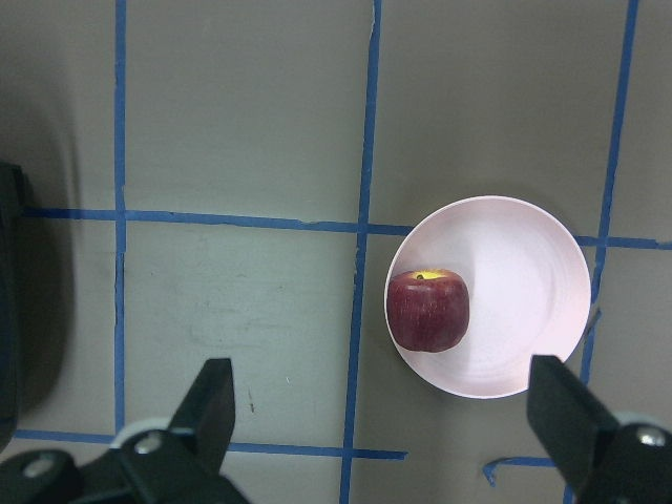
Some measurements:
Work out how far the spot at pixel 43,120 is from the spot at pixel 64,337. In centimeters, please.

21.2 cm

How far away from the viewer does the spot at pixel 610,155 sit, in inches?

18.7 in

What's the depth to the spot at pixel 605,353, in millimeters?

499 mm

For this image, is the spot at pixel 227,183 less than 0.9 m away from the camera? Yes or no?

yes

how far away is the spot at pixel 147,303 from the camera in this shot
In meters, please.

0.487 m

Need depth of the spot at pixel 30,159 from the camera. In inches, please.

18.4 in

